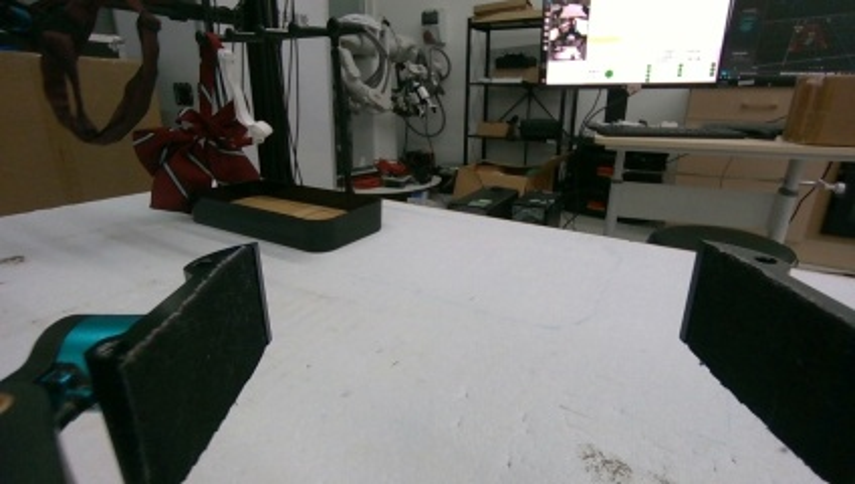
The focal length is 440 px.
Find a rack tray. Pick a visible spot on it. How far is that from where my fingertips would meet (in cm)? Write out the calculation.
Where the fingertips would meet: at (462, 266), depth ≈ 11.2 cm
Rack tray: at (287, 216), depth ≈ 38.6 cm
Forward = object depth - fingertip depth = 38.6 - 11.2 = 27.4 cm
Right of the fingertips ≈ -13.2 cm
Down from the fingertips ≈ -2.8 cm
Total distance = √(forward² + right² + down²) = √(27.4² + (-13.2)² + (-2.8)²) = 30.5 cm
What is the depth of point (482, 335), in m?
0.257
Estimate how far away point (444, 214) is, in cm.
50.3
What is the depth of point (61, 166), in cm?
139.4
